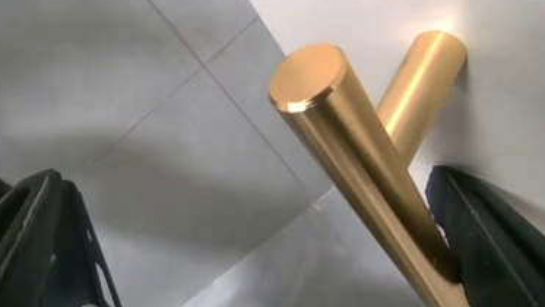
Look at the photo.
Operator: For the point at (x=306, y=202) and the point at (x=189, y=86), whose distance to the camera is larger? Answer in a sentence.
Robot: Of the pair the point at (x=306, y=202) and the point at (x=189, y=86), the one farther out is the point at (x=306, y=202).
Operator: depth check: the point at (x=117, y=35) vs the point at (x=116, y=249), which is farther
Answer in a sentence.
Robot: Looking at the point at (x=117, y=35) and the point at (x=116, y=249), the one further back is the point at (x=116, y=249).
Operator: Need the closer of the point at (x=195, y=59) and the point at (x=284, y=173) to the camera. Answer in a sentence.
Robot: Between the point at (x=195, y=59) and the point at (x=284, y=173), the one more in the foreground is the point at (x=195, y=59).
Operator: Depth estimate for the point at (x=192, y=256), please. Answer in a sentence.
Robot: The distance from the camera to the point at (x=192, y=256) is 0.898 meters.
